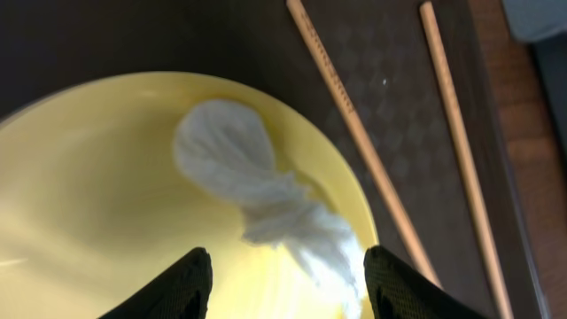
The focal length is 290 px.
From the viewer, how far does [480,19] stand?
8.20 inches

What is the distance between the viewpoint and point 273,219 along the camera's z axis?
0.127 m

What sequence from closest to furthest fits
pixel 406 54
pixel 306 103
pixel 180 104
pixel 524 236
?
1. pixel 180 104
2. pixel 306 103
3. pixel 406 54
4. pixel 524 236

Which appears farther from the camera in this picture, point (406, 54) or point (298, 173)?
point (406, 54)

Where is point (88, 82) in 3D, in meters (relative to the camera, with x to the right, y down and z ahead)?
(-0.090, -0.035, 0.129)

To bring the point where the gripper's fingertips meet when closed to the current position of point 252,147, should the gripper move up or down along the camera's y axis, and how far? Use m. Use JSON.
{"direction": "up", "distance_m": 0.039}

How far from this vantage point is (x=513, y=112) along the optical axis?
0.210 metres

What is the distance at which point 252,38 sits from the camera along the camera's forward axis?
0.154m

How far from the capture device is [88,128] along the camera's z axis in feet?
0.387

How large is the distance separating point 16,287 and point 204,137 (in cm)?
9.3

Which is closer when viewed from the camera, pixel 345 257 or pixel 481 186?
pixel 345 257

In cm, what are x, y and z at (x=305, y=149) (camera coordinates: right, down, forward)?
(0.9, -0.5, 14.2)

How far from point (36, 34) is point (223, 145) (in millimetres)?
96

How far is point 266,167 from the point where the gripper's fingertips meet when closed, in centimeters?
4.7

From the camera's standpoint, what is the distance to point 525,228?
203 millimetres

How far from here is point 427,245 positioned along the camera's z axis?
0.175 meters

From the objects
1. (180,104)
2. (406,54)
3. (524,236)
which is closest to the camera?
(180,104)

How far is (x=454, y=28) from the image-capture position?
0.188 metres

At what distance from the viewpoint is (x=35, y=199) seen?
0.374 ft

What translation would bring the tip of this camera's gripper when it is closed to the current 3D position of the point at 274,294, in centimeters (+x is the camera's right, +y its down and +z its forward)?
(-0.5, 3.3, 4.8)

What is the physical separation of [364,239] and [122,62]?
0.472 feet

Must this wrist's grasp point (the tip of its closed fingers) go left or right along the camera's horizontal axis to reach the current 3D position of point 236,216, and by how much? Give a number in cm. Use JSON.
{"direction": "left", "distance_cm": 2.3}

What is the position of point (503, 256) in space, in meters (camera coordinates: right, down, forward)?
(0.147, 0.065, 0.192)

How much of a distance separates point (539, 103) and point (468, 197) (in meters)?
0.107

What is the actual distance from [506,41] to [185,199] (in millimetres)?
252

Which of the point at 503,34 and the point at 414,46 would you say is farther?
the point at 503,34
